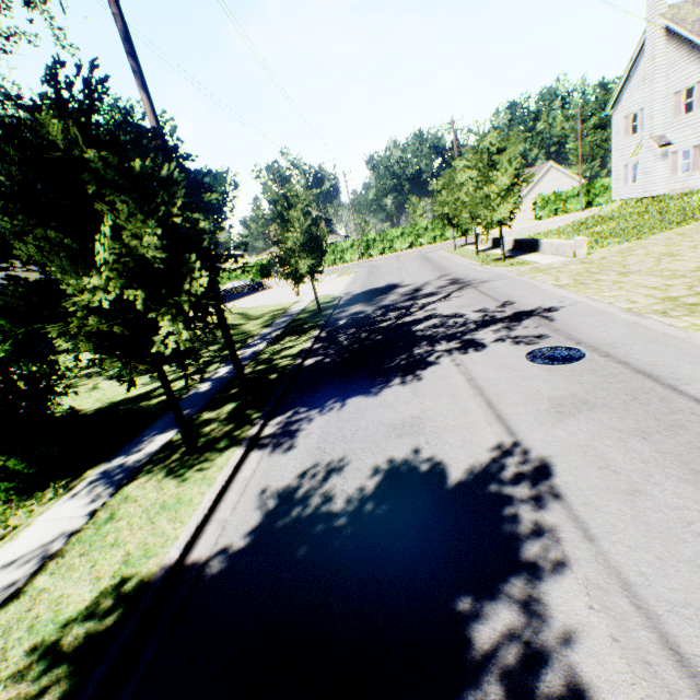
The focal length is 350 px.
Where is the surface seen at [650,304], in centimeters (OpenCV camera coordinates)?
(781, -118, 911)

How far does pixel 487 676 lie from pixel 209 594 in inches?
114

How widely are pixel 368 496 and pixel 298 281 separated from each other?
13.9 m

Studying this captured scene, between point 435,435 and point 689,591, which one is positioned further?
point 435,435

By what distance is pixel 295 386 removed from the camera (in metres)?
9.35

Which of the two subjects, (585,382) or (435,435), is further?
(585,382)

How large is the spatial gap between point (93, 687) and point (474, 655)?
335 cm

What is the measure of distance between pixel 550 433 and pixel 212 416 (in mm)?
7039

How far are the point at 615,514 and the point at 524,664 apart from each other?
75.3 inches

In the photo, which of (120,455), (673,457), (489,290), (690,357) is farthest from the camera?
(489,290)

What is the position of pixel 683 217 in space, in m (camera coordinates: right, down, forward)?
(17.95, -7.16, 18.86)

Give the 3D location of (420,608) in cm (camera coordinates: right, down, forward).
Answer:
(65, 239, 324)

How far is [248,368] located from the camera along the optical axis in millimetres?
11562

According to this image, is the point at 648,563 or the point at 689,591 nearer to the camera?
the point at 689,591

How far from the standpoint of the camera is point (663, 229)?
684 inches

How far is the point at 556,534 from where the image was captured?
3645 mm

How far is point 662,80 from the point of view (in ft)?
76.6

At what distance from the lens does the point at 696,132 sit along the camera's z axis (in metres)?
21.8

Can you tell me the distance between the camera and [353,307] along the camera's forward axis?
18109 mm

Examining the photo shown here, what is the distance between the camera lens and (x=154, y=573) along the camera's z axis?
420 cm

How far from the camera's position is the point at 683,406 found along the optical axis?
512 cm

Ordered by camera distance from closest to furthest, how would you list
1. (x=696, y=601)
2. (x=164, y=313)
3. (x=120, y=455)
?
1. (x=696, y=601)
2. (x=164, y=313)
3. (x=120, y=455)

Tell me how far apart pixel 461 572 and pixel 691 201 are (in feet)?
95.6
